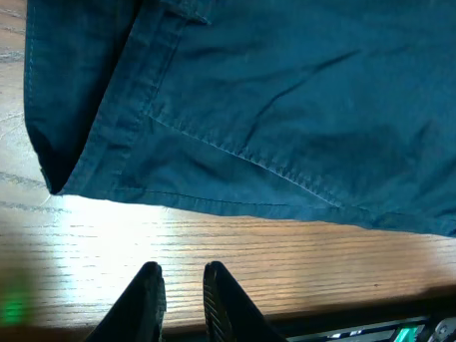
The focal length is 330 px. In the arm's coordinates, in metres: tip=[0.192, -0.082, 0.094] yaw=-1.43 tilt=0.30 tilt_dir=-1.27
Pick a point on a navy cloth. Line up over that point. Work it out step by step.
Navy cloth: pixel (273, 101)
Spot straight below the gripper: (133, 161)
Error right in the image ≈ 0.083 m
Error up in the image ≈ 0.028 m
Image right, in the arm's axes = (cos(yaw), sin(yaw)) = (cos(-1.43), sin(-1.43)) = (0.140, -0.990)
Image up, in the arm's axes = (-sin(yaw), cos(yaw)) = (0.990, 0.140)
Move = error right × image right + error up × image up = 0.083 × (0.140, -0.990) + 0.028 × (0.990, 0.140) = (0.039, -0.078) m
Goal = tip + move = (0.192, -0.082) + (0.039, -0.078) = (0.231, -0.160) m
Distance to move = √(0.039² + (-0.078)²) = 0.087 m
Already lined up (within 0.02 m)? 0.087 ≥ 0.02, so no
